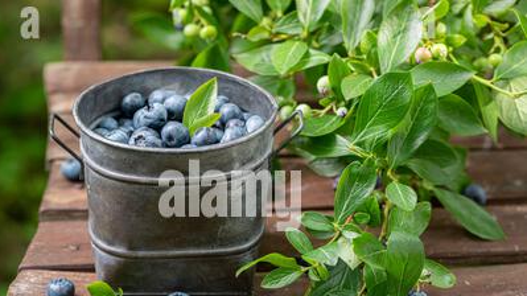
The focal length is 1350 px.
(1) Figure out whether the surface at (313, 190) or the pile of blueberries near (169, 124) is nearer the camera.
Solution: The pile of blueberries near (169, 124).
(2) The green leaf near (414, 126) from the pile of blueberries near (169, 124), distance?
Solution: About 145 mm.
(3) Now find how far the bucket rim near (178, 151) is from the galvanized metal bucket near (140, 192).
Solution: About 38 mm.
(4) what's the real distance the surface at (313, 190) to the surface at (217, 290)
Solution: About 154 mm.
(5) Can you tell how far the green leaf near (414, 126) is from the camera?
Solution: About 800 mm.
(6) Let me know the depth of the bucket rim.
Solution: About 761 mm.
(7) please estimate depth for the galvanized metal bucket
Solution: About 780 mm.
